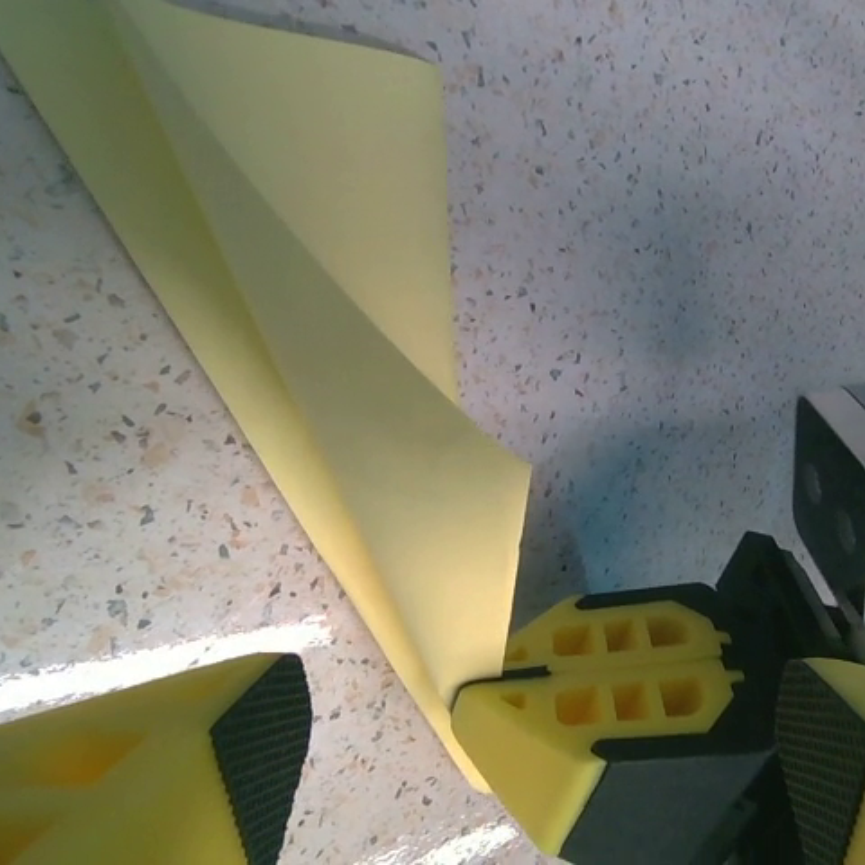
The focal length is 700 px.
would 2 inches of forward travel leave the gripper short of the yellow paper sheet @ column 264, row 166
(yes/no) Yes
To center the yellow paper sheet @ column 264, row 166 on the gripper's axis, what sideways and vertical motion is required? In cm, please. Left 5.5 centimeters and up 5.7 centimeters
